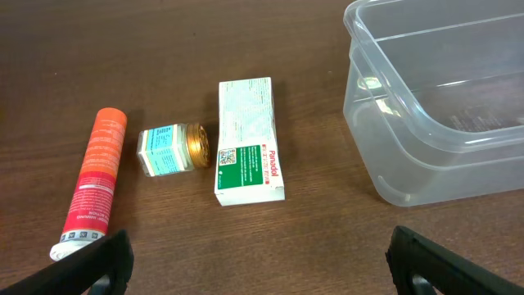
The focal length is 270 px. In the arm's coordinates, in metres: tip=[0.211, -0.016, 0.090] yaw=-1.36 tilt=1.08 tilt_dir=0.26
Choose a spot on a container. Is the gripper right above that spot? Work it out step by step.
Container: at (434, 103)
Spot straight below the gripper: (275, 287)
Offset right in the picture ~ 0.158 m
Offset up in the picture ~ 0.157 m
Picture right, in the arm's axes = (cos(yaw), sin(yaw)) = (cos(-1.36), sin(-1.36)) = (0.209, -0.978)
Picture up, in the arm's axes = (-sin(yaw), cos(yaw)) = (0.978, 0.209)
Move = offset right * picture right + offset up * picture up = 0.158 * (0.209, -0.978) + 0.157 * (0.978, 0.209) = (0.187, -0.122) m
Goal = tip + move = (0.211, -0.016) + (0.187, -0.122) = (0.398, -0.138) m
Length of the move = sqrt(0.187**2 + (-0.122)**2) = 0.223 m
Lined up (within 0.02 m)? 0.223 >= 0.02, so no
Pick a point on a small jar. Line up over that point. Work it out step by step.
Small jar: at (173, 146)
Spot straight below the gripper: (275, 287)
Offset right in the picture ~ -0.077 m
Offset up in the picture ~ 0.096 m
Picture right, in the arm's axes = (cos(yaw), sin(yaw)) = (cos(-1.36), sin(-1.36)) = (0.209, -0.978)
Picture up, in the arm's axes = (-sin(yaw), cos(yaw)) = (0.978, 0.209)
Move = offset right * picture right + offset up * picture up = -0.077 * (0.209, -0.978) + 0.096 * (0.978, 0.209) = (0.078, 0.095) m
Goal = tip + move = (0.211, -0.016) + (0.078, 0.095) = (0.289, 0.079) m
Length of the move = sqrt(0.078**2 + 0.095**2) = 0.123 m
Lined up to begin with (within 0.02 m)? 0.123 >= 0.02, so no
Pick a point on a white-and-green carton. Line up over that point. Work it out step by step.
White-and-green carton: at (248, 180)
Spot straight below the gripper: (275, 287)
Offset right in the picture ~ -0.017 m
Offset up in the picture ~ 0.067 m
Picture right, in the arm's axes = (cos(yaw), sin(yaw)) = (cos(-1.36), sin(-1.36)) = (0.209, -0.978)
Picture up, in the arm's axes = (-sin(yaw), cos(yaw)) = (0.978, 0.209)
Move = offset right * picture right + offset up * picture up = -0.017 * (0.209, -0.978) + 0.067 * (0.978, 0.209) = (0.062, 0.031) m
Goal = tip + move = (0.211, -0.016) + (0.062, 0.031) = (0.273, 0.015) m
Length of the move = sqrt(0.062**2 + 0.031**2) = 0.069 m
Lined up to begin with (within 0.02 m)? 0.069 >= 0.02, so no
